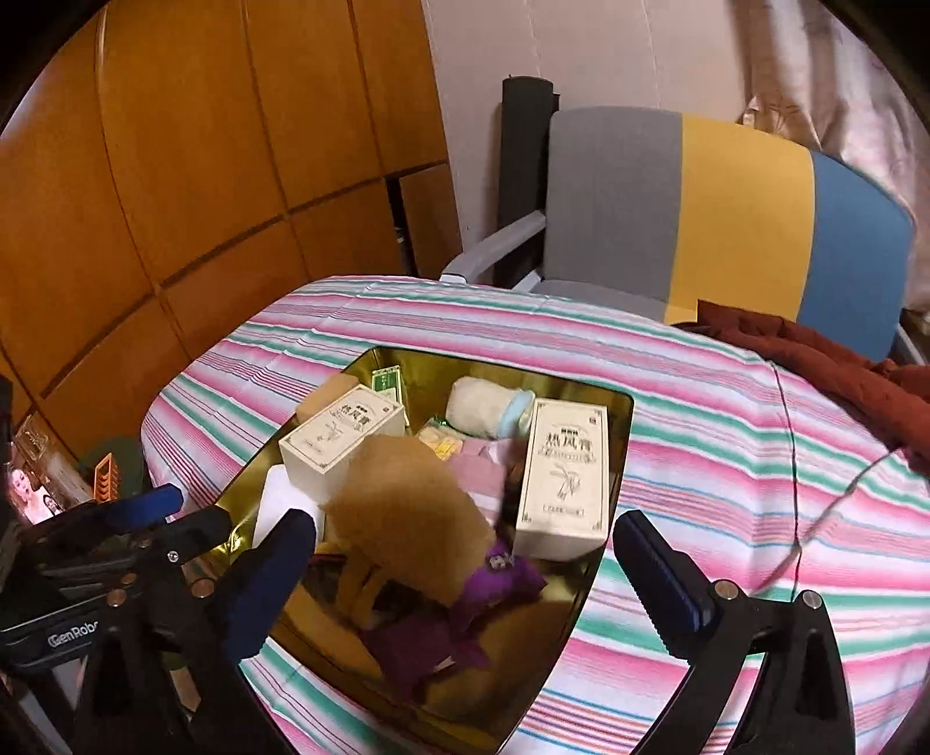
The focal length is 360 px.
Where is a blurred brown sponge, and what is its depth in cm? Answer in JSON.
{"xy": [407, 517], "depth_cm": 19.2}
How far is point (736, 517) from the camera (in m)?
0.218
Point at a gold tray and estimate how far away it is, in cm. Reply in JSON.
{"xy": [442, 366], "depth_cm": 35.3}
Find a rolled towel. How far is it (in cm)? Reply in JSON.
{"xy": [489, 407], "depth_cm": 29.6}
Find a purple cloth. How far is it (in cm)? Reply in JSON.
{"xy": [465, 604], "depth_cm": 19.0}
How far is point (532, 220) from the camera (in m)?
0.888
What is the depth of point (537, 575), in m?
0.207
